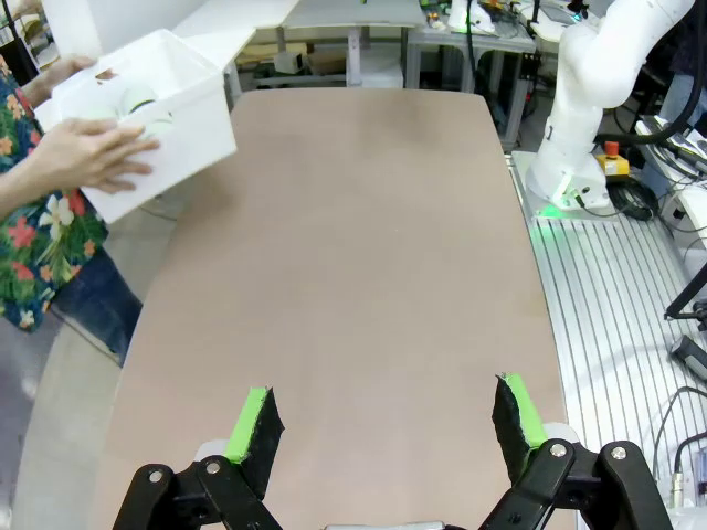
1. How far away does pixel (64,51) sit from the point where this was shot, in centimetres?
125.0 centimetres
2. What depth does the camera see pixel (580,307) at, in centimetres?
70.0 centimetres
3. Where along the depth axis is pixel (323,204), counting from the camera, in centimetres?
67.8 centimetres
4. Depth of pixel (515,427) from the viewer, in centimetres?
10.4 centimetres
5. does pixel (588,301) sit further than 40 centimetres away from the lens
yes
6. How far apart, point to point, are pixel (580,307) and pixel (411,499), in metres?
0.519 metres
